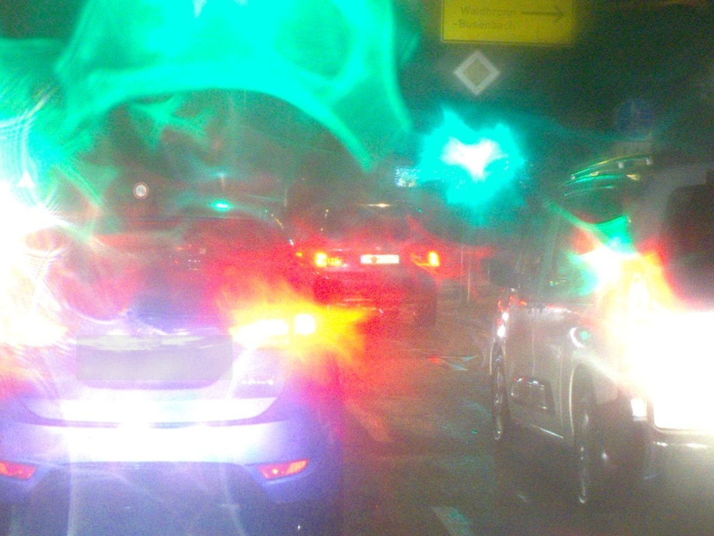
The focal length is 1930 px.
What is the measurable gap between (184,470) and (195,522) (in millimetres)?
211

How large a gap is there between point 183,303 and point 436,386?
1.10 metres

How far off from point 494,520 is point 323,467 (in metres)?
0.87

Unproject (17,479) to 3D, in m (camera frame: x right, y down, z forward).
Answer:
(-1.39, 0.86, 7.88)

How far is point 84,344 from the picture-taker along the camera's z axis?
25.9 ft

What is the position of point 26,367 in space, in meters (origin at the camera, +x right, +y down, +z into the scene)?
(-1.36, 0.41, 7.92)

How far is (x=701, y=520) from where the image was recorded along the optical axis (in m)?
8.92

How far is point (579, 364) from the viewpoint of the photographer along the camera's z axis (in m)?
10.3

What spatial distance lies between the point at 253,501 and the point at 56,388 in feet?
3.05

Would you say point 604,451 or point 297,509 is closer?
point 297,509

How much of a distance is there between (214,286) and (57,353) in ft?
2.30

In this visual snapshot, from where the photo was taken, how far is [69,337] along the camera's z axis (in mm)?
7900

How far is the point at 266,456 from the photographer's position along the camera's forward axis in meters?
7.91

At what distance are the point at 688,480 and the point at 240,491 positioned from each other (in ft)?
7.28

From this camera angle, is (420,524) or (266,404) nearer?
(266,404)

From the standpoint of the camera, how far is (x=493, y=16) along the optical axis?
1284 inches

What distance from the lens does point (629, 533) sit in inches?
364

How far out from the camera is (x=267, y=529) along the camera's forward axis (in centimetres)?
795

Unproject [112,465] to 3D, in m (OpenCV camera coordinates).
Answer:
(-1.00, 0.80, 7.85)

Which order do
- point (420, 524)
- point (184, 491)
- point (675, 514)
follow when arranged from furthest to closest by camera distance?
point (420, 524)
point (675, 514)
point (184, 491)

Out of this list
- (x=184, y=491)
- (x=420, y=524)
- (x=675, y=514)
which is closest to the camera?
(x=184, y=491)

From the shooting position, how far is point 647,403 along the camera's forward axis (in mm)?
8936

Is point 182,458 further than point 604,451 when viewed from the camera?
No
